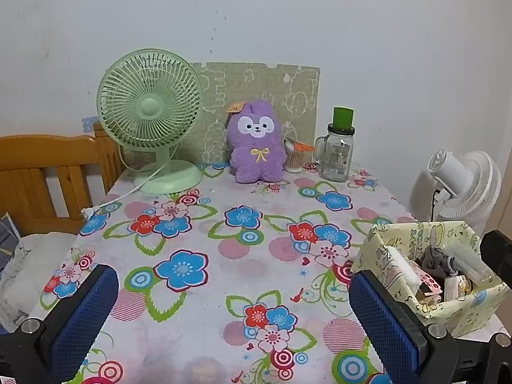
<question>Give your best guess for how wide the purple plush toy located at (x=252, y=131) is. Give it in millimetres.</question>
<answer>About 126 millimetres across.</answer>
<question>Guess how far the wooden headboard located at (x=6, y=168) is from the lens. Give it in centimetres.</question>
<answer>Roughly 71.8 centimetres from the viewpoint.</answer>
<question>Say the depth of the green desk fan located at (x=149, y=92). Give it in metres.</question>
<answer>Around 0.495 metres.</answer>
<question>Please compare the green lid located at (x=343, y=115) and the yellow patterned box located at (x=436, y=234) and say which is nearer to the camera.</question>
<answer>Pretty sure it's the yellow patterned box.</answer>
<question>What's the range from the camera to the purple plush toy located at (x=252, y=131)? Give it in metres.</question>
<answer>Approximately 0.672 metres.</answer>
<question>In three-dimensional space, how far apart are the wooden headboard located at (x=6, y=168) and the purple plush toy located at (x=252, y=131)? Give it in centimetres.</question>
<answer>About 82.3 centimetres.</answer>
